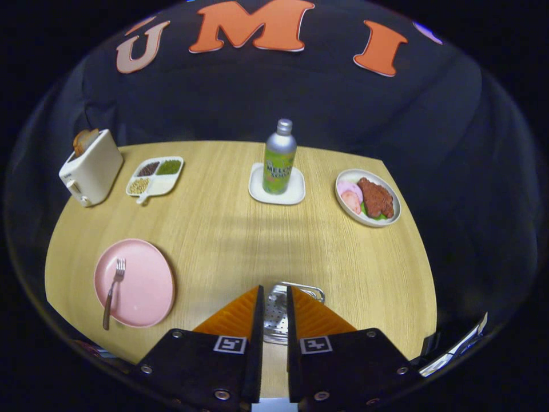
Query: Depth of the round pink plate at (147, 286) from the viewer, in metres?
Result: 0.256 m
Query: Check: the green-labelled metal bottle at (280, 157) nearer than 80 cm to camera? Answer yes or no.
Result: yes
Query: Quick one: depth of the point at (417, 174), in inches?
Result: 22.7 in
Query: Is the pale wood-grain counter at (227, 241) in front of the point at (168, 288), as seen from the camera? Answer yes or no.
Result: no
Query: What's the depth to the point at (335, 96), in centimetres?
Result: 47.1 cm
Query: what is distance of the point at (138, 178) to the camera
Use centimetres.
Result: 41.8 cm
